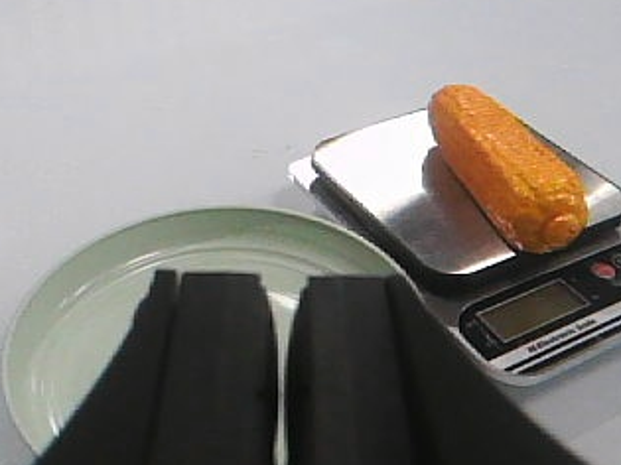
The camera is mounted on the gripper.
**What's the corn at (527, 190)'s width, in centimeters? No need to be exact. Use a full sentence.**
Edge to edge, the corn at (527, 190) spans 5 centimeters.

